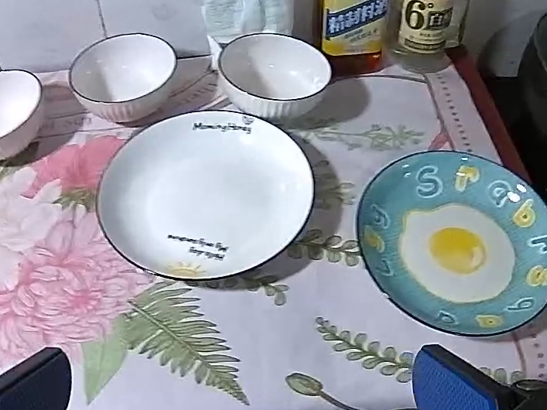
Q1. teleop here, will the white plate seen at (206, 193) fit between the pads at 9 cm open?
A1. no

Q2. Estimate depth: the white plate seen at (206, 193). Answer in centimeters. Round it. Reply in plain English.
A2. 57 cm, roughly.

